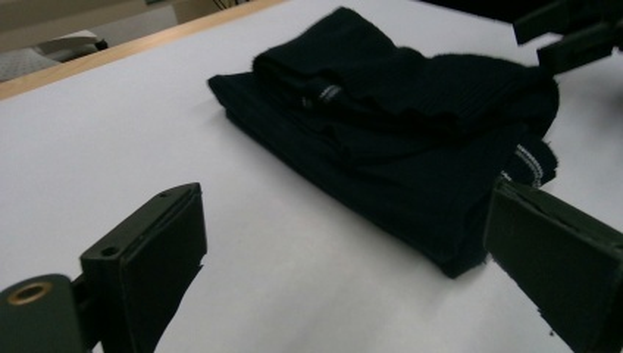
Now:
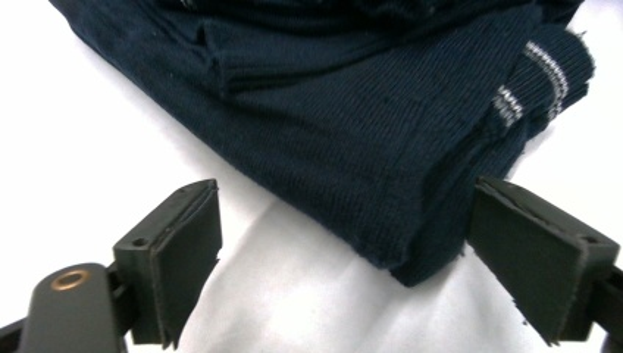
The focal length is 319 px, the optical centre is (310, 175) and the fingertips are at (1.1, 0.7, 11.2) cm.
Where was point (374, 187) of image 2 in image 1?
[439, 217]
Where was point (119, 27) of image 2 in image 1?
[275, 122]
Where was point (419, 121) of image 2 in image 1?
[461, 186]
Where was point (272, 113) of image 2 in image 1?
[379, 178]
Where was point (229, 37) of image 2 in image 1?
[343, 133]
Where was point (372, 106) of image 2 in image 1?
[434, 177]
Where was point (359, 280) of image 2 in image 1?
[422, 276]
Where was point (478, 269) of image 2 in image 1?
[498, 276]
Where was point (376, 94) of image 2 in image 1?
[436, 171]
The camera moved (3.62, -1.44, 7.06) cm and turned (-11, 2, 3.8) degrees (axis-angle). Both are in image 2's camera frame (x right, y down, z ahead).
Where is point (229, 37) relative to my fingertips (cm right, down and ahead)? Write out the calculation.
Match in image 1: (343, 133)
Lens distortion: small
With the camera's turn undone = (343, 133) rotated by (11, -2, -3.8) degrees = (328, 67)
Parallax in x = 328 - 229 = 99 px
Pixels from centre = 328 - 310 = 18 px
Depth = (focal length × move right - pixels from centre × move ahead) / parallax = (319 × 3.62 - 18 × 7.06) / 99 = (1154.78 - 127.08) / 99 = 1027.7 / 99 = 10.4 cm
Right of the camera = (x - centre x) × depth / focal length = (229 - 310) × 10.4 / 319 = -2.6 cm
Down from the camera = (y - centre y) × depth / focal length = (37 - 175) × 10.4 / 319 = -4.5 cm
Offset = (right, down, depth) - fingertips = (-2.6, -4.5, 10.4) - (1.1, 0.7, 11.2) = (-3.7, -5.2, -0.8) cm
Between the fingers? no
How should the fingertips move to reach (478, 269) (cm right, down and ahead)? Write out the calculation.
Match in image 1: (498, 276)
Lens distortion: small
With the camera's turn undone = (498, 276) rotated by (11, -2, -3.8) degrees = (481, 199)
Parallax in y = 199 - 269 = -70 px
Pixels from centre = 199 - 175 = 24 px
Depth = (focal length × move down - pixels from centre × move ahead) / parallax = (319 × (-1.44) - 24 × 7.06) / (-70) = (-459.36 - 169.44) / (-70) = -628.8 / (-70) = 9.0 cm
Right of the camera = (x - centre x) × depth / focal length = (478 - 310) × 9.0 / 319 = 4.7 cm
Down from the camera = (y - centre y) × depth / focal length = (269 - 175) × 9.0 / 319 = 2.7 cm
Offset = (right, down, depth) - fingertips = (4.7, 2.7, 9.0) - (1.1, 0.7, 11.2) = (3.6, 2.0, -2.2) cm
Between the fingers? maybe
